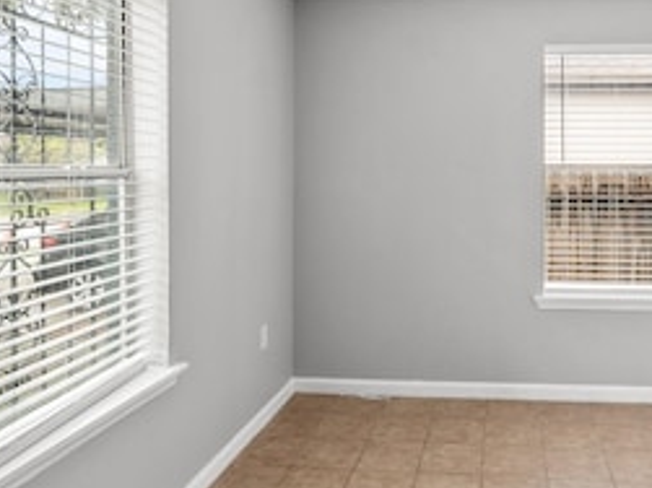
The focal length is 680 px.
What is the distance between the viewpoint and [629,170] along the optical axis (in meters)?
3.66

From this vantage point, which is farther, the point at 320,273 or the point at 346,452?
the point at 320,273

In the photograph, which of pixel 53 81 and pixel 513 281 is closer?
pixel 53 81

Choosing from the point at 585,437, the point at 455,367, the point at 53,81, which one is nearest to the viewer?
the point at 53,81

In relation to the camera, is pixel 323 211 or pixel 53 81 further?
pixel 323 211

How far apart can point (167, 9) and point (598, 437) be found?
2805 mm

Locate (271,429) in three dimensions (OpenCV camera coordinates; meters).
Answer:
(-0.24, 0.96, 3.76)

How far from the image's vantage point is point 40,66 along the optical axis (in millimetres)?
2089

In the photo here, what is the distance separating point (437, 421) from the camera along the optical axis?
12.1 ft

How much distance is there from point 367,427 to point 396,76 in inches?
77.8

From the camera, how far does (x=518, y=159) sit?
12.4ft

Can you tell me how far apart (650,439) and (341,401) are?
174 cm

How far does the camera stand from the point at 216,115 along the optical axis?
3.10m

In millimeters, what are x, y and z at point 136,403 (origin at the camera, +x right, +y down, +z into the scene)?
(-586, 514, 2461)

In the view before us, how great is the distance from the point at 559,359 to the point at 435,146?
1450 mm

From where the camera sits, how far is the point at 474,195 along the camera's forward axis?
3.89m

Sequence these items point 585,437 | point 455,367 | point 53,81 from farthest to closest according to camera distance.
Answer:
point 455,367 → point 585,437 → point 53,81

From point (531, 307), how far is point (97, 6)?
8.93 feet

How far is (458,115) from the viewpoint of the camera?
3.86 metres

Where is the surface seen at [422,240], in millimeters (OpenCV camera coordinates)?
(599, -28, 4007)

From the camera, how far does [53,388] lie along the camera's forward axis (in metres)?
2.24

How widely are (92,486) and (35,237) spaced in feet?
2.66

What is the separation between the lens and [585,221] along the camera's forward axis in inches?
148
